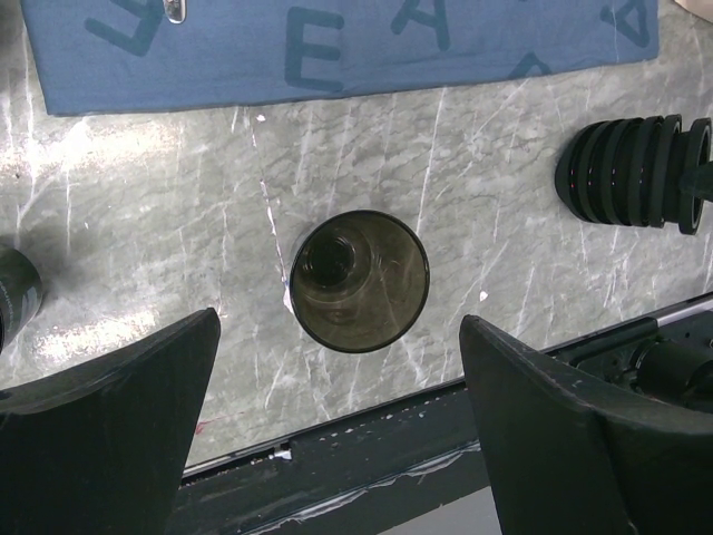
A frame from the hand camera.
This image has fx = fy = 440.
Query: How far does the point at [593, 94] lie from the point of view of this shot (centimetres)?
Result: 39.6 cm
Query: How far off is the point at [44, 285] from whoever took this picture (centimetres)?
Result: 29.9 cm
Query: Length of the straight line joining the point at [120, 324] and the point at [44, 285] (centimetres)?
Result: 5.6 cm
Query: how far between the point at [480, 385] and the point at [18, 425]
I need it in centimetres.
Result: 10.6 cm
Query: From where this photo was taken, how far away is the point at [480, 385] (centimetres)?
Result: 12.6 cm
